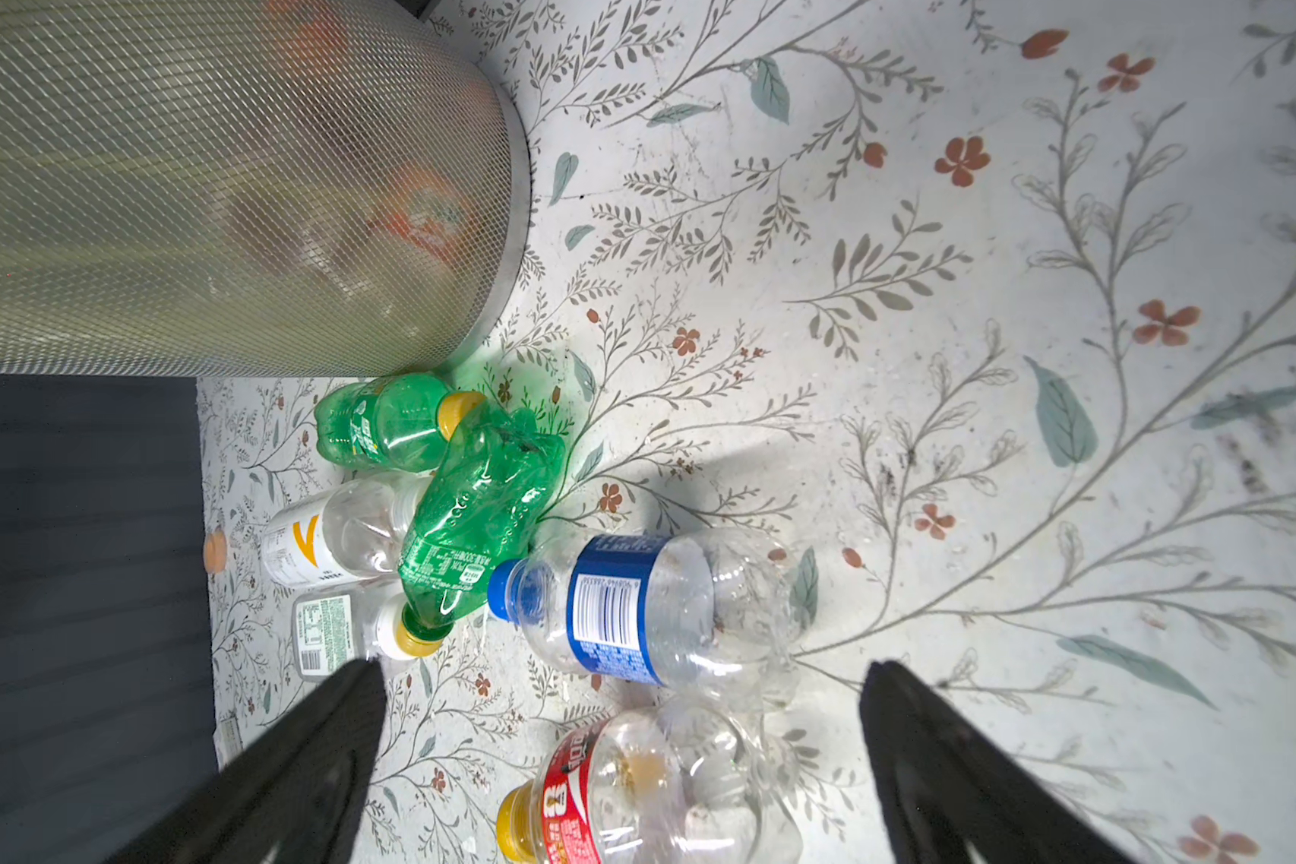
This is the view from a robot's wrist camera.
Operator: In the camera's image, would moving the green bottle seen at (389, 422) straight to the left head it toward the blue-capped bottle seen at (673, 612)?
1: yes 2: no
Robot: 2: no
Operator: Suppose the blue-capped bottle seen at (673, 612) stays put and the green bottle seen at (389, 422) is blown toward it. Would the green bottle seen at (389, 422) drift to the right in the photo?
1: no 2: yes
Robot: 2: yes
Operator: Suppose a cable pulls the blue-capped bottle seen at (673, 612) and the green bottle seen at (389, 422) toward the lens at the same speed. Does the green bottle seen at (389, 422) arrive first?
1: yes 2: no
Robot: 2: no
Operator: If they were exactly equal in size, which would fill more of the frame: the green bottle seen at (389, 422) or the blue-capped bottle seen at (673, 612)?
1: the green bottle 2: the blue-capped bottle
Robot: 2: the blue-capped bottle
